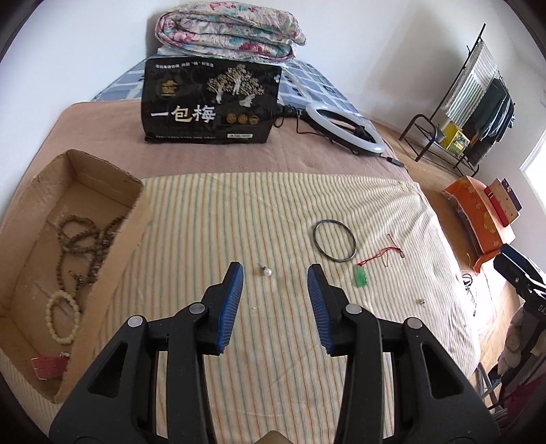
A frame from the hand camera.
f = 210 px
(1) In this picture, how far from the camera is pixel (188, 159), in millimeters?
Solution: approx. 314 millimeters
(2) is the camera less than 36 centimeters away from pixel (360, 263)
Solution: yes
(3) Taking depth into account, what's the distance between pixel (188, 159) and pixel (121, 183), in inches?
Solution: approx. 5.4 inches
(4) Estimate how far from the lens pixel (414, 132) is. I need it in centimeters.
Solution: approx. 180.6 centimeters
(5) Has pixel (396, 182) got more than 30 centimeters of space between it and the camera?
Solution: yes
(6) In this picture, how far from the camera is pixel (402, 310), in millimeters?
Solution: approx. 255 millimeters
